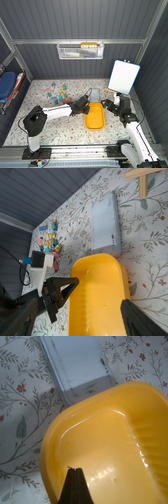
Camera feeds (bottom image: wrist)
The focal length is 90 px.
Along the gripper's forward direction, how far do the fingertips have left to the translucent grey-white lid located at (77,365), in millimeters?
98
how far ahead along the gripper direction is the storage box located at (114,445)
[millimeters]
60
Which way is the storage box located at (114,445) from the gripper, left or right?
right
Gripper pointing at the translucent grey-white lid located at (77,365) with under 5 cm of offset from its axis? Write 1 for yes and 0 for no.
0
